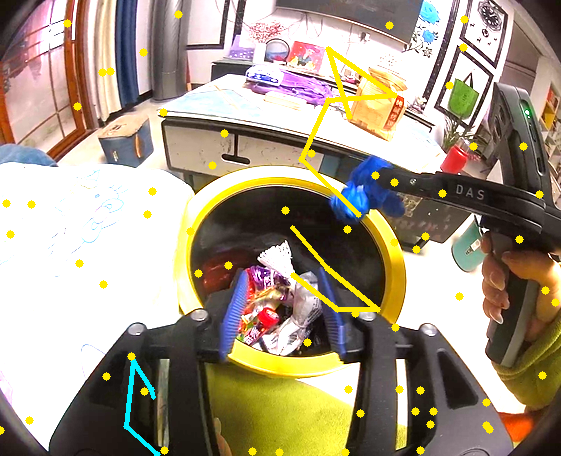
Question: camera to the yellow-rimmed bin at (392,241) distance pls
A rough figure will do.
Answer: Around 25 centimeters.

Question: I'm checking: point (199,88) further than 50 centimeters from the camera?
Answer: Yes

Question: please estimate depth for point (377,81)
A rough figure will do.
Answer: 58 centimeters, roughly.

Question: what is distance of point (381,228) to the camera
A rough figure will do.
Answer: I'd estimate 27 centimeters.

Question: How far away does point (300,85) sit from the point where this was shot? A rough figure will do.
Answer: Around 84 centimeters.

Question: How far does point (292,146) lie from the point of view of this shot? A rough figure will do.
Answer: It's roughly 64 centimeters from the lens.

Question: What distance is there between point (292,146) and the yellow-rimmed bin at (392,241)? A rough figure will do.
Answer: 48 centimeters

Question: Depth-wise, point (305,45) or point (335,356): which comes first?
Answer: Point (335,356) is the nearer one.

